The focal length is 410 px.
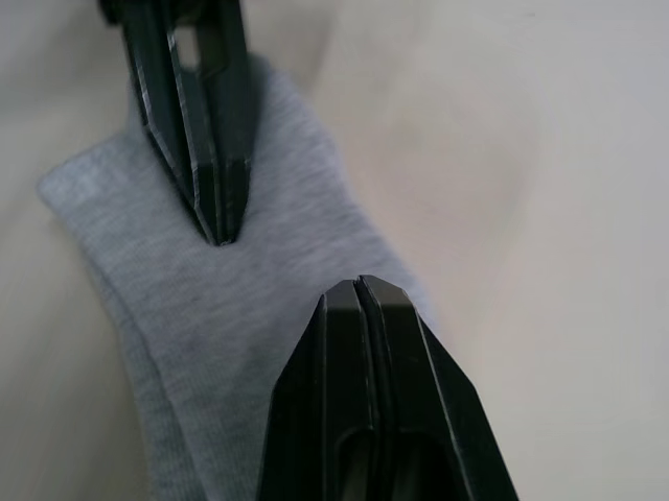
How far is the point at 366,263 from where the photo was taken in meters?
0.107

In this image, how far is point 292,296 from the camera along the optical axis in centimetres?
10.1

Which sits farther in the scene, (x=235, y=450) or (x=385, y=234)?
(x=385, y=234)

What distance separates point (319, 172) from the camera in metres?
0.121

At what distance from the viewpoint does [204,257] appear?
10.6cm

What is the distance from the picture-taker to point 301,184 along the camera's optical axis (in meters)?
0.118

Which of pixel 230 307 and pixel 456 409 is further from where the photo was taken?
pixel 230 307

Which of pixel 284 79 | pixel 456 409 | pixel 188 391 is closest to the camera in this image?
pixel 456 409

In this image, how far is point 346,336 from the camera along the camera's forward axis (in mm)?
68

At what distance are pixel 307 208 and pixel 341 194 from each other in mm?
11

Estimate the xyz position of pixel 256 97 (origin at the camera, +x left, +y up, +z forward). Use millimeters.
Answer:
(25, 48, 131)

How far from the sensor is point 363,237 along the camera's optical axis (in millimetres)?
113

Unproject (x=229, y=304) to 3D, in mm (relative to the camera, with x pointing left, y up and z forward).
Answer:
(26, -14, 100)

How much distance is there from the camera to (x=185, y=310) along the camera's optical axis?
0.098m

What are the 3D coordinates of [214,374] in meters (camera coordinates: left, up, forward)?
(0.026, -0.028, 0.090)

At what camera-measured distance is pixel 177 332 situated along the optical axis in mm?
95

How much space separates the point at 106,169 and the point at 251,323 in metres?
0.065

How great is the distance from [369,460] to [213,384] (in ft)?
0.147

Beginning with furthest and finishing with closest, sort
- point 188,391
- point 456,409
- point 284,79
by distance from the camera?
point 284,79 → point 188,391 → point 456,409

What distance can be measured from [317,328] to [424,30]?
14.8cm

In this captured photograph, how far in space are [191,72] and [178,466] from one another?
3.91 inches

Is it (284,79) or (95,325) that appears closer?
(95,325)
